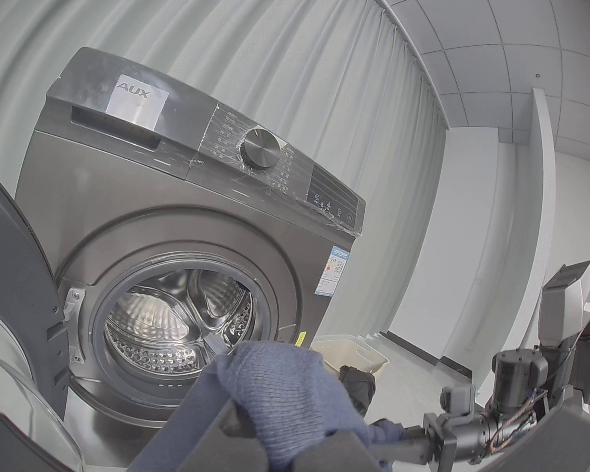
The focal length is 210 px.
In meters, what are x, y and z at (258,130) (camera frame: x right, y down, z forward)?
(-0.050, -0.154, 0.278)

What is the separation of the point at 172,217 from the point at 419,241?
2.497 metres

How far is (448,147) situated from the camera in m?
2.228

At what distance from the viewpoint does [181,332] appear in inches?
21.33

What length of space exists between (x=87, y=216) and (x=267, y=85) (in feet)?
3.066

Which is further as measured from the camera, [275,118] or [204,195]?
[275,118]

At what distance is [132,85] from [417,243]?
99.23 inches

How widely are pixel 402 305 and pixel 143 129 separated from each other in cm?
264.5

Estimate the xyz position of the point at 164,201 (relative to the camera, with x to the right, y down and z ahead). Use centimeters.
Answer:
(-16.5, -4.7, 23.1)

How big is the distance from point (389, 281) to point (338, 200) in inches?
70.93

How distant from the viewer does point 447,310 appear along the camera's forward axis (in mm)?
1854

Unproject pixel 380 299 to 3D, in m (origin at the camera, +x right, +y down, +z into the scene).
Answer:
(0.841, 0.601, 1.886)

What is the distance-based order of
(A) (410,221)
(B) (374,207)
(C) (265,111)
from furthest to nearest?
(A) (410,221) > (B) (374,207) > (C) (265,111)

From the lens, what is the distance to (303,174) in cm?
35.0

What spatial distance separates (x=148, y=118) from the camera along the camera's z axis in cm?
19.0

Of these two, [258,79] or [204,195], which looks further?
[258,79]

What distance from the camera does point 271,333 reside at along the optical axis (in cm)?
39.4

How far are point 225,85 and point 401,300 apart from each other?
102.68 inches

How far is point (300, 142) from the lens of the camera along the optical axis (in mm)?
998

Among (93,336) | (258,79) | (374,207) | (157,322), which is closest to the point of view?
(93,336)

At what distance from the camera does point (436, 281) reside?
6.616 ft

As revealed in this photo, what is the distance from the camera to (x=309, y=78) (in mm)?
942

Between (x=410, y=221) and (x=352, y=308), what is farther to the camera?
(x=410, y=221)
